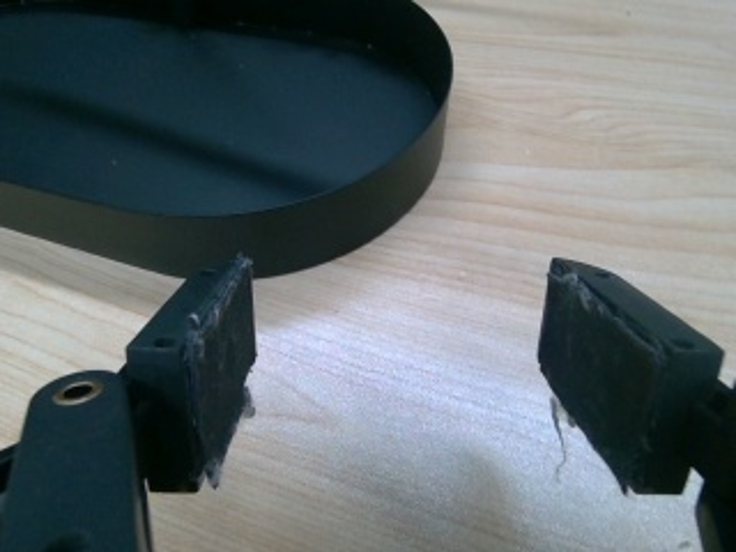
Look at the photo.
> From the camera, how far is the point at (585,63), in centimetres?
23.3 centimetres
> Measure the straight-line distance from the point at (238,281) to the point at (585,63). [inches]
8.4 inches
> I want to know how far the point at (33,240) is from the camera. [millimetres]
170 millimetres
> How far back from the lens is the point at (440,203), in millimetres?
177 millimetres
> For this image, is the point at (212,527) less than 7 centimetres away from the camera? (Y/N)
N
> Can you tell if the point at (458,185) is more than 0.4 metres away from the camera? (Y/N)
N
